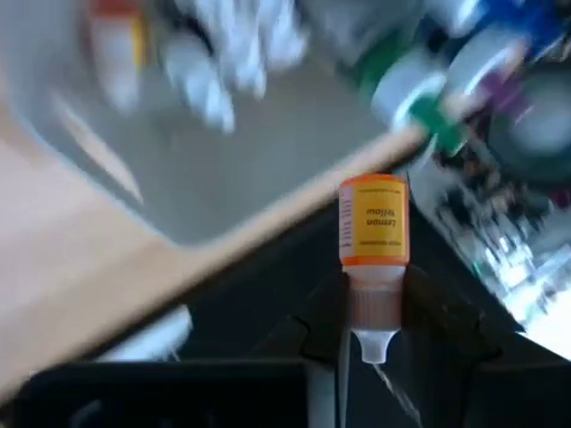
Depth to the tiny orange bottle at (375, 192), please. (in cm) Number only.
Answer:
9.7
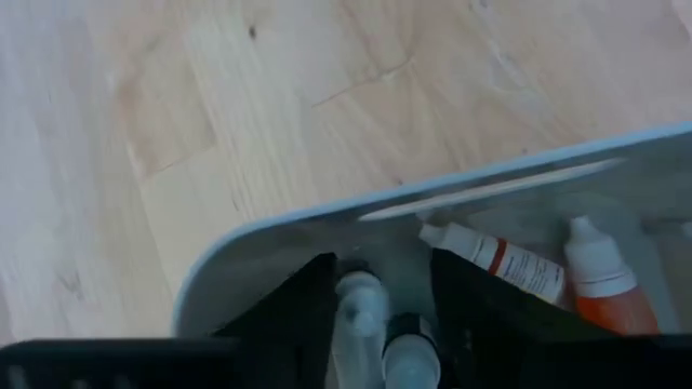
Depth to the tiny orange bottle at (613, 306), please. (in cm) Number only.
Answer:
10.5
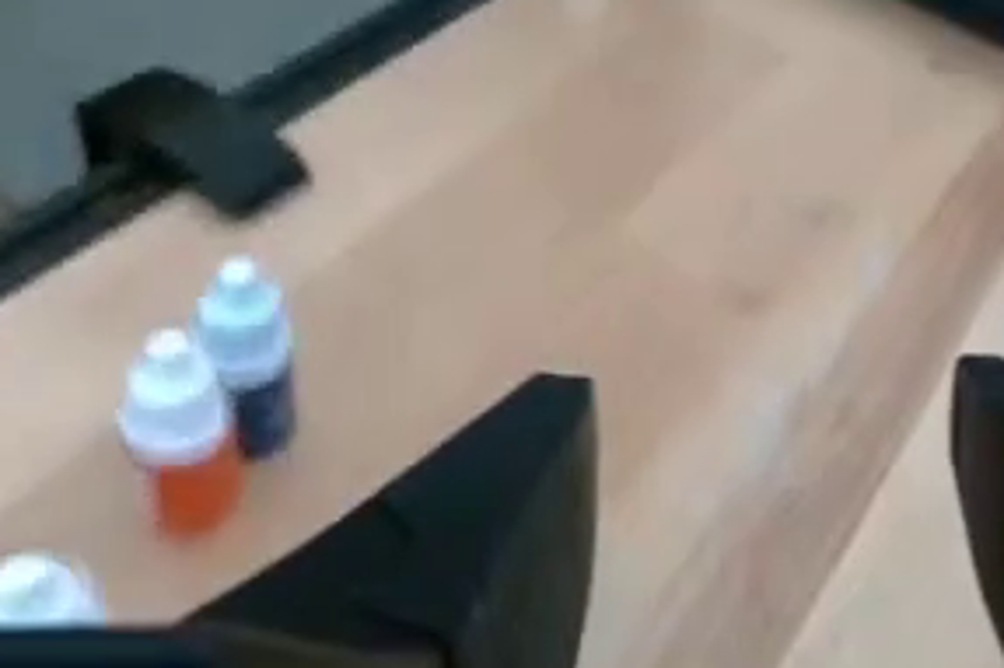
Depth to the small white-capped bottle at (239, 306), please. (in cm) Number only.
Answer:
21.0
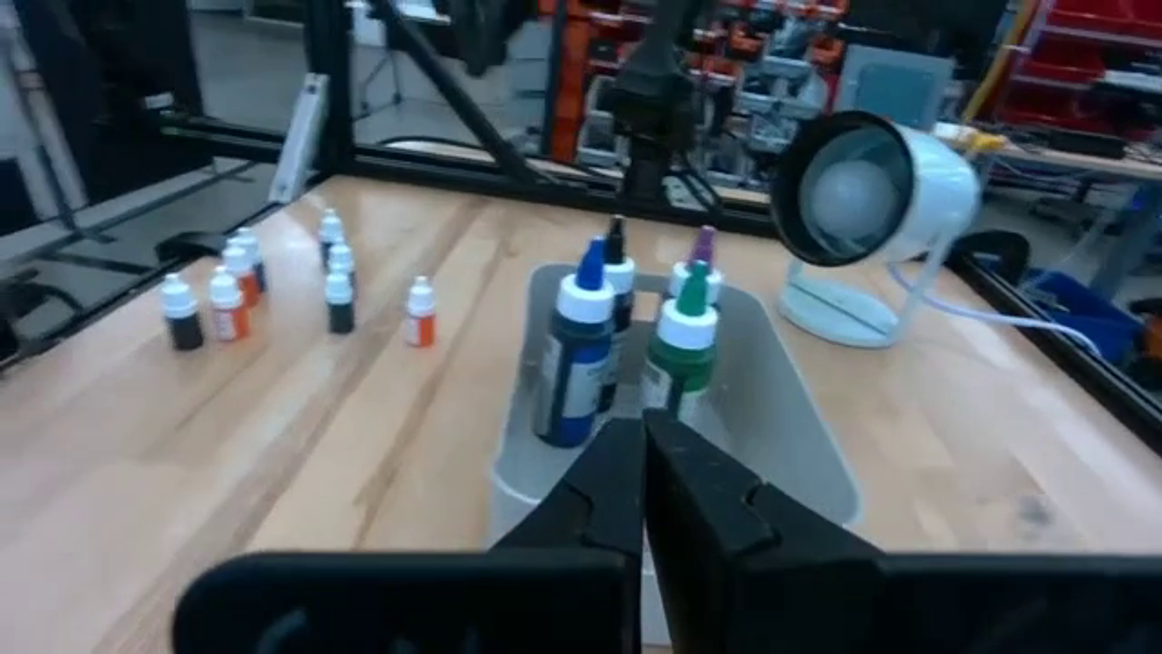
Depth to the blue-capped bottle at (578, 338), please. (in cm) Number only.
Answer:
29.6
